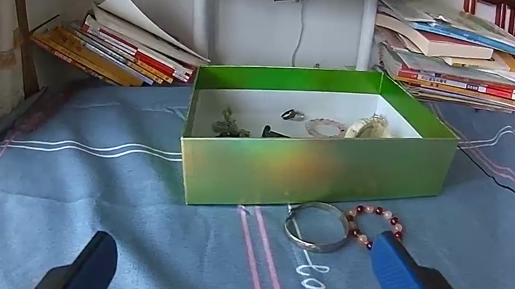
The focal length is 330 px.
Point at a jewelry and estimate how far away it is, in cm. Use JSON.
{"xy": [316, 204], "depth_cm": 31.2}
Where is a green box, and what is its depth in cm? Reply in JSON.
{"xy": [253, 170], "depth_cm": 29.2}
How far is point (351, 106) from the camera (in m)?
0.48
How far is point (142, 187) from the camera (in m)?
0.33
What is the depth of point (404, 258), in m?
0.09
